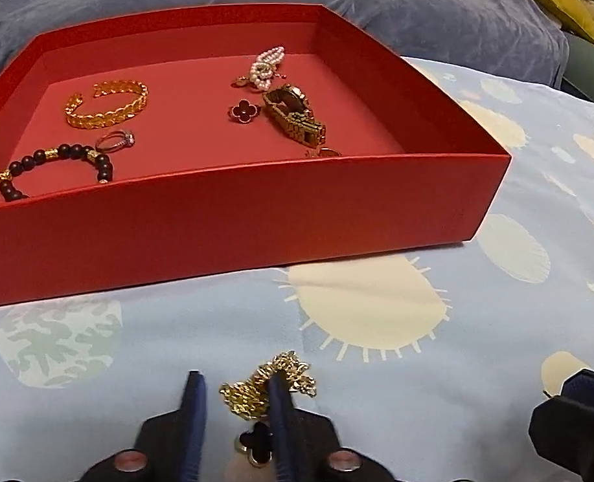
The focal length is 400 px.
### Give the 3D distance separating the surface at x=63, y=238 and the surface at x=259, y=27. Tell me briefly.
That's roughly 26.5cm.

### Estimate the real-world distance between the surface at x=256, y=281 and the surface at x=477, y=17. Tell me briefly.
The distance is about 97.1cm.

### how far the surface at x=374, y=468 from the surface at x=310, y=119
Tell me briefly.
Around 19.6cm.

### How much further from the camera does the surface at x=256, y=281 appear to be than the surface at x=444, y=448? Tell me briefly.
3.7cm more distance.

